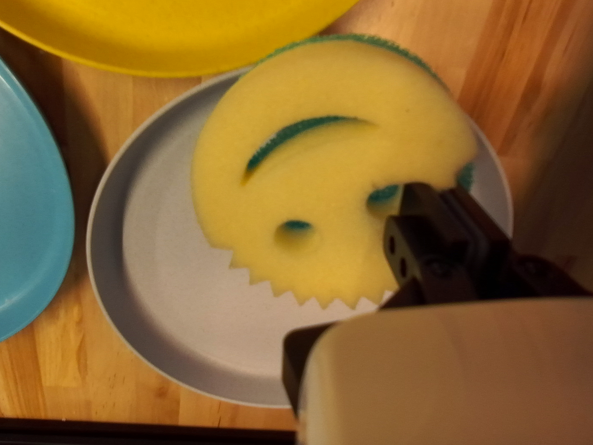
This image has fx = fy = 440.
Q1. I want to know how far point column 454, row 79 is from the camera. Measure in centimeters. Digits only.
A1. 24.5

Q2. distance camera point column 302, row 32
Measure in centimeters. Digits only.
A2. 19.7

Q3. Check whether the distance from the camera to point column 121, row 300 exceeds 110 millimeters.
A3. yes

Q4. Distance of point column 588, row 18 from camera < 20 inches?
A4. yes

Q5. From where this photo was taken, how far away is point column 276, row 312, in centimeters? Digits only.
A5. 30.7

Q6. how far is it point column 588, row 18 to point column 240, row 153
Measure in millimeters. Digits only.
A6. 209

